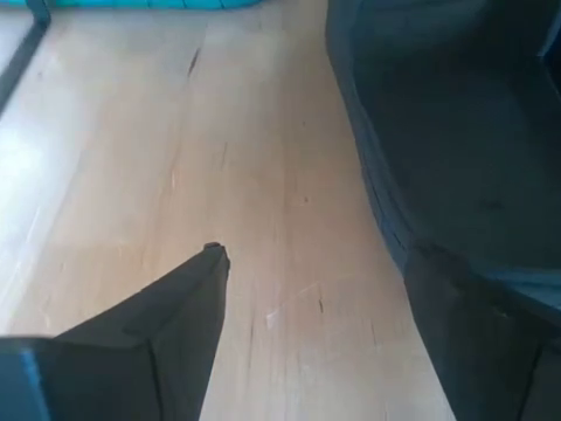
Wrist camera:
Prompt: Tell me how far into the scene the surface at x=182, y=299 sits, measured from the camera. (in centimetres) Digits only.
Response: 7.8

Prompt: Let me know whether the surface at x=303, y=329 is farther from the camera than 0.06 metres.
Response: yes

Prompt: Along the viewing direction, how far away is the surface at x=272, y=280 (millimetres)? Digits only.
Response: 144

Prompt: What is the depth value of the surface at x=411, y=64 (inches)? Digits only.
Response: 8.0

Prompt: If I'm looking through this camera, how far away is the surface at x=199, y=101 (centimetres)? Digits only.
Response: 21.3

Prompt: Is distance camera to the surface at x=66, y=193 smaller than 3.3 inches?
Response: no

